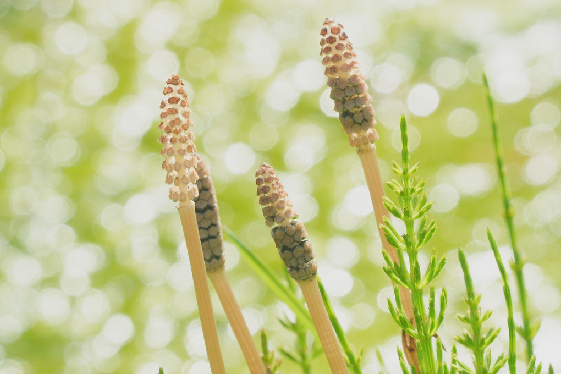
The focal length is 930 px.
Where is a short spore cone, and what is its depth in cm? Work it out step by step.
Location: (347, 86)
Edges: (328, 18), (366, 149)
Span in pixels = √((366 − 328)² + (149 − 18)²) = 136 px
Physical span ≈ 3.1 cm
Distance from the camera = focal length × physical span ÷ span in pixels = 930 × 3.1 ÷ 136 = 21.2 cm
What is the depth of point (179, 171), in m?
0.201
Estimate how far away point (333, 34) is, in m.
0.211
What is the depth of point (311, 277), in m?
0.204
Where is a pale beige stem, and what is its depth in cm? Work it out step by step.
Location: (391, 251)
Edges: (366, 150), (418, 370)
Span in pixels = √((418 − 366)² + (370 − 150)²) = 226 px
Physical span ≈ 5.3 cm
Distance from the camera = focal length × physical span ÷ span in pixels = 930 × 5.3 ÷ 226 = 21.8 cm
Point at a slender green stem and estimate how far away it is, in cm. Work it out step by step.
Location: (510, 223)
Edges: (485, 75), (530, 357)
Span in pixels = √((530 − 485)² + (357 − 75)²) = 286 px
Physical span ≈ 6.0 cm
Distance from the camera = focal length × physical span ÷ span in pixels = 930 × 6.0 ÷ 286 = 19.5 cm
